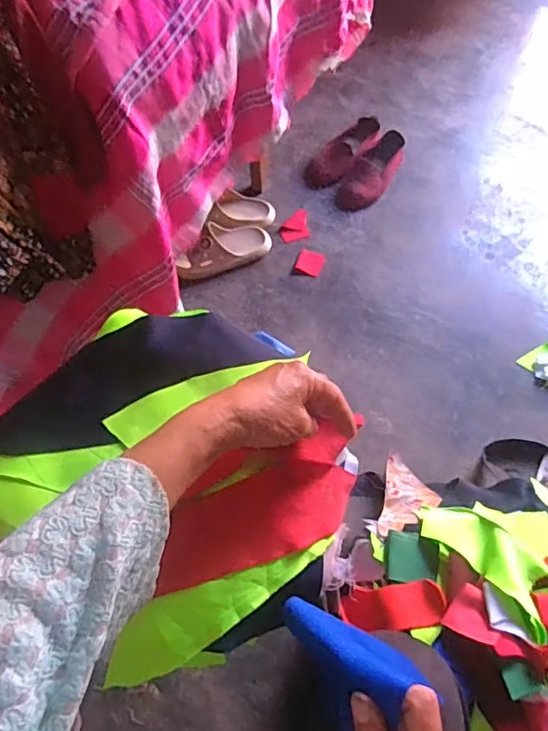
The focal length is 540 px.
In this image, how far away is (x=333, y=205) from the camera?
1241 mm

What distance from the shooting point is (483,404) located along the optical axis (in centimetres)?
100.2

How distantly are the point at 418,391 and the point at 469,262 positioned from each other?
348 millimetres

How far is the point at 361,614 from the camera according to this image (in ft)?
2.307

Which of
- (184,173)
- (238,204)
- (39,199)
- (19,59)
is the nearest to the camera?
(19,59)

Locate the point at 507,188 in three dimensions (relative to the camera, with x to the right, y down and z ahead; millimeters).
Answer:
(549, -416, 1277)

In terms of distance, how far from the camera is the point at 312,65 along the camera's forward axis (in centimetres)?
84.9

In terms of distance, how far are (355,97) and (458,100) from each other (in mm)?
274

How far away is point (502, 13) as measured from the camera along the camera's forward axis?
5.332 ft

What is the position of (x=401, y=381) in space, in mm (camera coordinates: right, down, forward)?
(241, 30, 1026)

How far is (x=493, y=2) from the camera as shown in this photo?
162.7cm

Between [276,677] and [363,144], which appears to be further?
[363,144]

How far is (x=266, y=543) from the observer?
1.478 ft

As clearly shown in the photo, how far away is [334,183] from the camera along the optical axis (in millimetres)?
1267

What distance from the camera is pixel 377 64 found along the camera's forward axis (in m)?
1.494

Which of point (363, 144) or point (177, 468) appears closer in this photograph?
point (177, 468)

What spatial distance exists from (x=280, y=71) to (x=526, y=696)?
34.59 inches

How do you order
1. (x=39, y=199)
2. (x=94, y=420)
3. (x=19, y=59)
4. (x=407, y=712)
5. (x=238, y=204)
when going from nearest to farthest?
(x=407, y=712) → (x=94, y=420) → (x=19, y=59) → (x=39, y=199) → (x=238, y=204)

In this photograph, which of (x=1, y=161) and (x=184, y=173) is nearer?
(x=1, y=161)

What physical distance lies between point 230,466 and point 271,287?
70.0cm

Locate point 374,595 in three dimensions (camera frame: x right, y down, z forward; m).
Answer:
(0.131, 0.300, 0.708)

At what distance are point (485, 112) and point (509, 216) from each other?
379 millimetres

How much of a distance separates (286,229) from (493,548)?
75.5 cm
